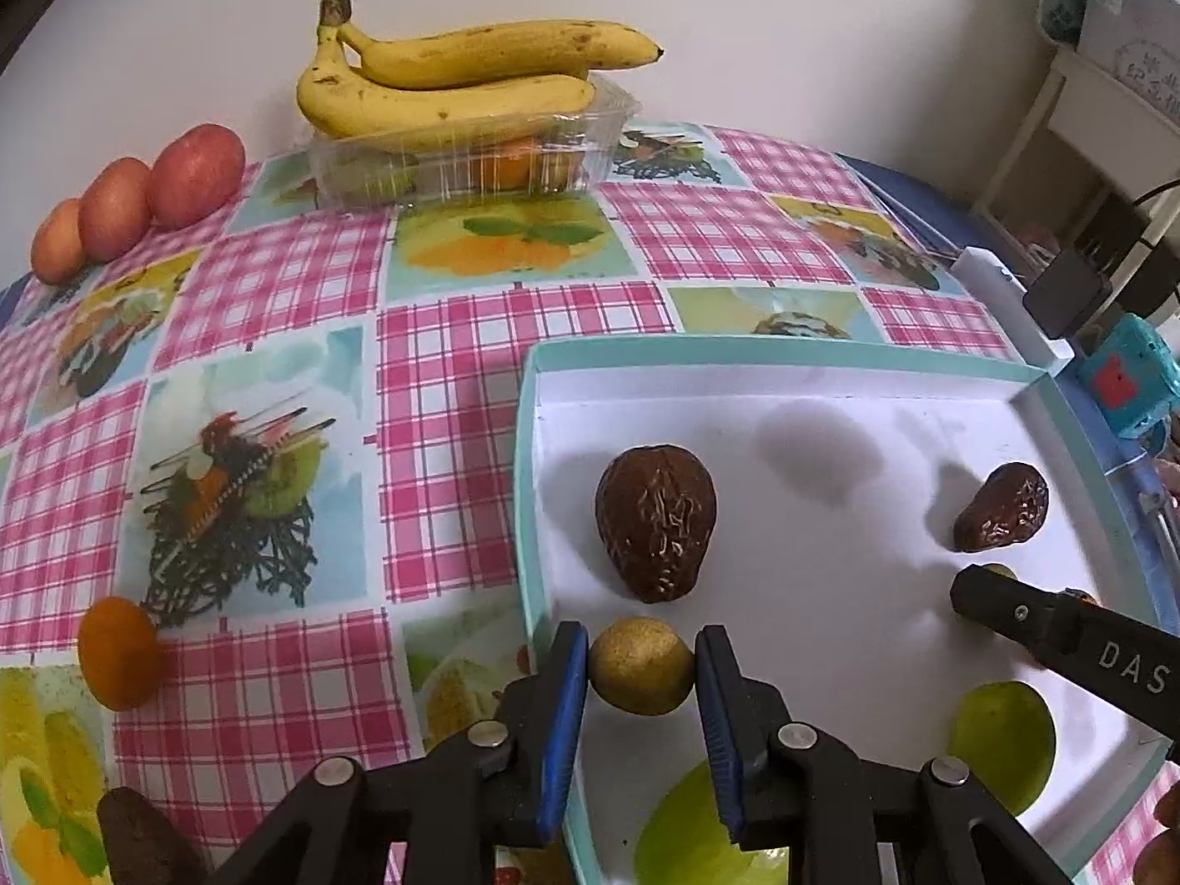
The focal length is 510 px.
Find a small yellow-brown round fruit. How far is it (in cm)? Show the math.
Pixel: (641, 665)
Edge pixels: (642, 616), (642, 715)
Apparent span = 715 - 616 = 99 px
Actual span ≈ 2.3 cm
Depth = focal length * actual span / apparent span = 510 * 2.3 / 99 = 11.8 cm
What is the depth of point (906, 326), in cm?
24.5
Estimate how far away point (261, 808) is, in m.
0.100
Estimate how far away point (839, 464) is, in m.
0.191
